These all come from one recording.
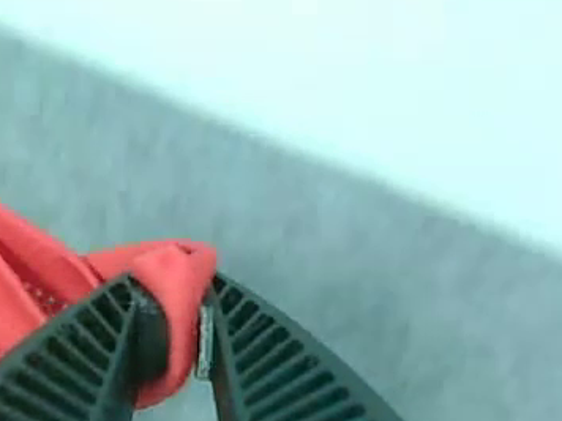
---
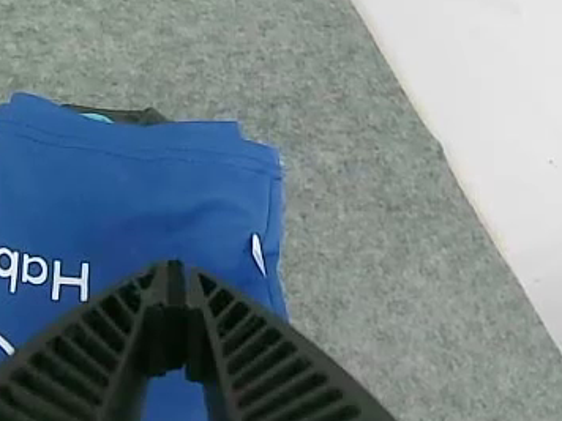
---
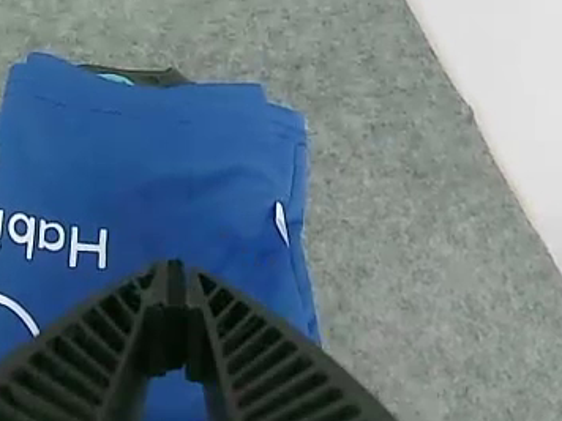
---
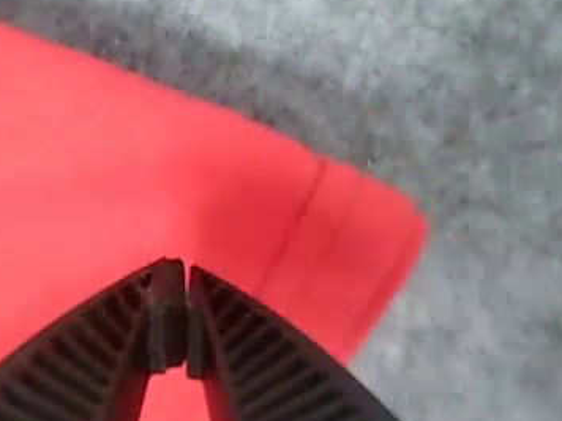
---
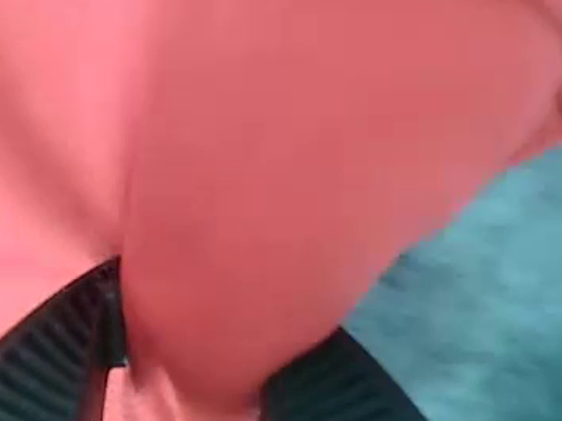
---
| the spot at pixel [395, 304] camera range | 16.3 cm |
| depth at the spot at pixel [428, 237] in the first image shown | 42.7 cm |
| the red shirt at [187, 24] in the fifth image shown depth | 11.7 cm |
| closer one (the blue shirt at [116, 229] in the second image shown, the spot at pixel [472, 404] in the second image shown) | the blue shirt at [116, 229] in the second image shown |
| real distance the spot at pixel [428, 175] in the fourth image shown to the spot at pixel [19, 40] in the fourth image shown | 8.9 cm |
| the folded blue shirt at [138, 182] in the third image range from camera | 34.1 cm |
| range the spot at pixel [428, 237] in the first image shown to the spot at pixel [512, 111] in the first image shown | 8.7 cm |
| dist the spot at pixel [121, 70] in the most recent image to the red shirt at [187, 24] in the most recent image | 1.5 cm |
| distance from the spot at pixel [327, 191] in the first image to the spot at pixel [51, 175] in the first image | 15.7 cm |
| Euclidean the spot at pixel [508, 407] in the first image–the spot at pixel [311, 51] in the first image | 21.7 cm |
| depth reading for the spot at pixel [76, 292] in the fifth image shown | 11.7 cm |
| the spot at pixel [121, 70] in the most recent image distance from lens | 12.2 cm |
